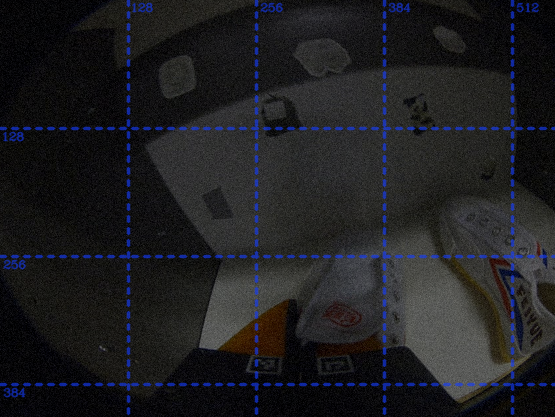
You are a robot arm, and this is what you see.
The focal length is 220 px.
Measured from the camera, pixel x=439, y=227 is 19.1 cm away.
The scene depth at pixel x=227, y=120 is 16.6 cm.
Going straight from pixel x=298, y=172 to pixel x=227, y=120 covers 8.5 cm.
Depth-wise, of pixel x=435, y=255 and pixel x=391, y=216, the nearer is pixel x=435, y=255.
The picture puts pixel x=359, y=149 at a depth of 17.4 cm.
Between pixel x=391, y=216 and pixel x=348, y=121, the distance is 13.5 cm.
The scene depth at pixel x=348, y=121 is 15.8 cm.
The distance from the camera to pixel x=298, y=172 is 19.3 cm.
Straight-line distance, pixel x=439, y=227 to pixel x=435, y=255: 4.6 cm.
